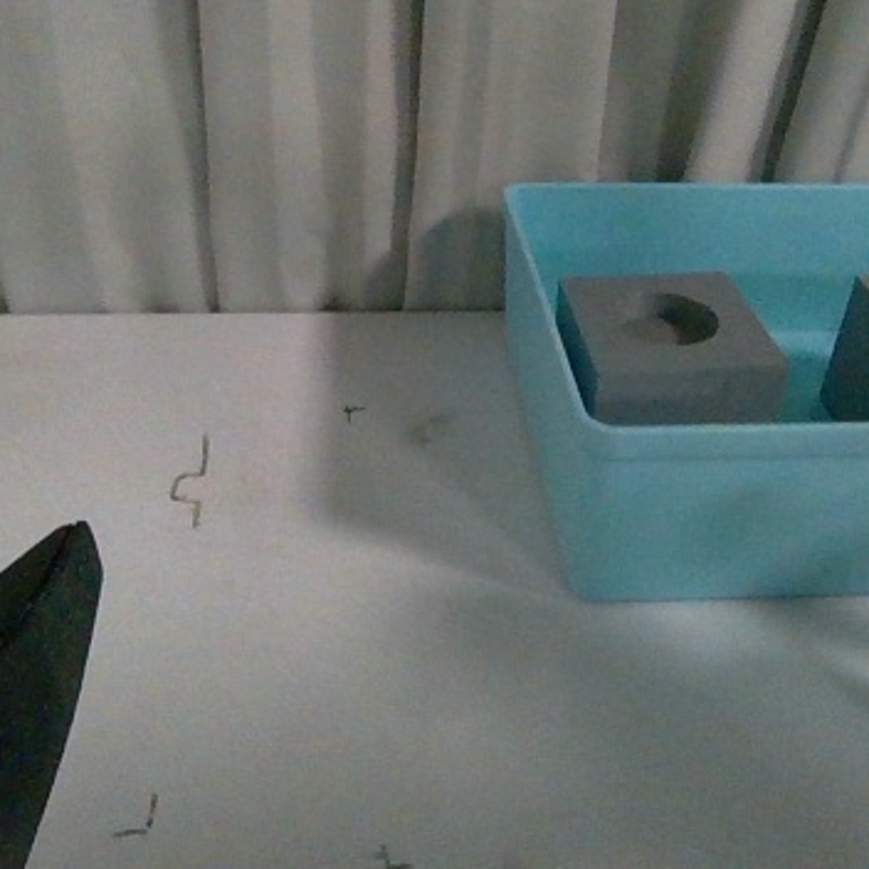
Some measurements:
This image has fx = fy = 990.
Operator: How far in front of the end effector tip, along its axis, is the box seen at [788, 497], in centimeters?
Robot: 23.4 cm
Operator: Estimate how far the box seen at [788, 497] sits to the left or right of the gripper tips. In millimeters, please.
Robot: 154 mm to the right
